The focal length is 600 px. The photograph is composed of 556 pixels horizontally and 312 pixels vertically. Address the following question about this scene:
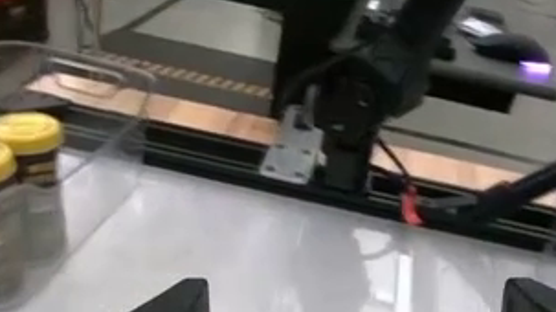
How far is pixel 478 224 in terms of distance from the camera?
1.940 feet

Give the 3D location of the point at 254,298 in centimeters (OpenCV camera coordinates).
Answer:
(-1.9, 11.4, 46.9)

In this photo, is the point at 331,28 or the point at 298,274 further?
the point at 331,28

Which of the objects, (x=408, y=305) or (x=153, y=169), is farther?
(x=153, y=169)

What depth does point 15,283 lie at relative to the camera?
0.429 meters

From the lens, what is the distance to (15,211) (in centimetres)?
41.1

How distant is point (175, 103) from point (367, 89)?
0.922 feet

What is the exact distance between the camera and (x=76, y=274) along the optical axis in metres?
0.466

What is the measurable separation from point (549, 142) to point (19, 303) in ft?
9.198

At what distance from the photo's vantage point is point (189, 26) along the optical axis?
11.926 ft

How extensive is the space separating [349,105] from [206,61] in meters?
2.783

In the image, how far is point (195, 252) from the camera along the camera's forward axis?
1.677 ft

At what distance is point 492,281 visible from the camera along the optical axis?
532 millimetres

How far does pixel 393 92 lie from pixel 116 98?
0.345 metres

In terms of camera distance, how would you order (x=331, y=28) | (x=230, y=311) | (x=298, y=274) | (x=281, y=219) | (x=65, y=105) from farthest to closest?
(x=331, y=28) > (x=65, y=105) > (x=281, y=219) > (x=298, y=274) > (x=230, y=311)

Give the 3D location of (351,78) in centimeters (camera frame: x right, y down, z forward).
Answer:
(6.8, -7.1, 55.3)

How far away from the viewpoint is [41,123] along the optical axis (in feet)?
1.458

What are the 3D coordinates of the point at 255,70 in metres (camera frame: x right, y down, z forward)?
(-0.115, -0.456, 3.270)

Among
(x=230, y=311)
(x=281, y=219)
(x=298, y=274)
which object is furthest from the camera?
(x=281, y=219)

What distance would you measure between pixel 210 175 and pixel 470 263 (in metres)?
0.274

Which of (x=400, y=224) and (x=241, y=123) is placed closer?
(x=400, y=224)

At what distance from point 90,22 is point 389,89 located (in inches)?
30.30

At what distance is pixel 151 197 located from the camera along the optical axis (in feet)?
1.877
